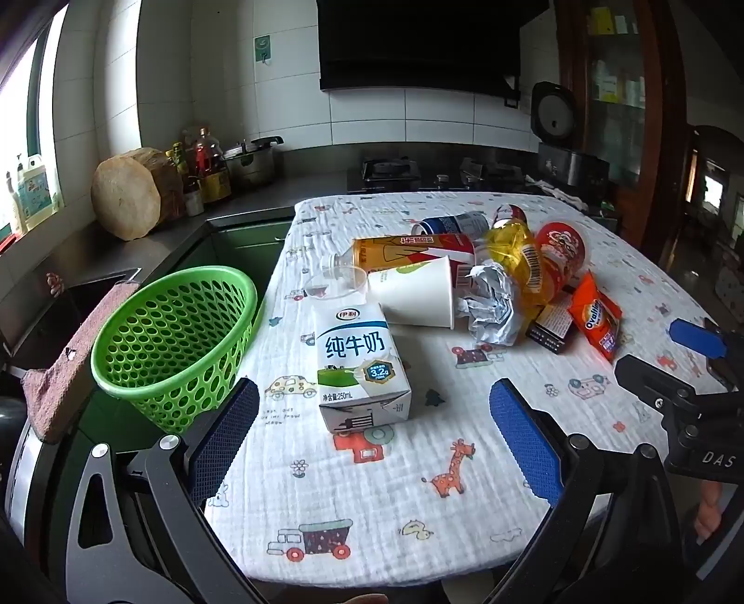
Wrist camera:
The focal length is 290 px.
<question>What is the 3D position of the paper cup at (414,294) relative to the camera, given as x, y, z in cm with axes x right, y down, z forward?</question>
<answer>3.6, -0.5, 26.3</answer>
